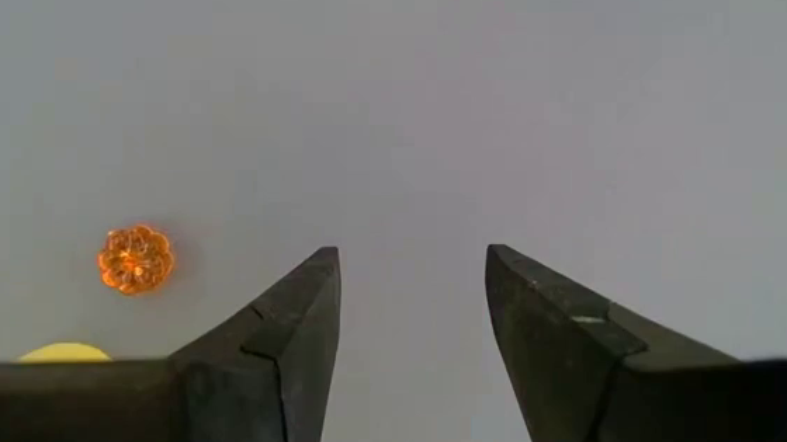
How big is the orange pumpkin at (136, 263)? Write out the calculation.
Physical size ≈ 2.3 cm
Opposite edges: (128, 226), (143, 292)
Size in the image = √((143 − 128)² + (292 − 226)²) = 68 px
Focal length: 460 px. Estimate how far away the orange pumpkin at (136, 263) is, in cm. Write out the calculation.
Distance = focal length × physical size / size in the image = 460 × 2.3 / 68 = 15.6 cm
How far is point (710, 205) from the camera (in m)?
0.196
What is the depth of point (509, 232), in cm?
18.2
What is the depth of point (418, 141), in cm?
17.3
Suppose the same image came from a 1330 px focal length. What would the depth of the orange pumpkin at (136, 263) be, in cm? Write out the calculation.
Distance = focal length × physical size / size in the image = 1330 × 2.3 / 68 = 45.0 cm
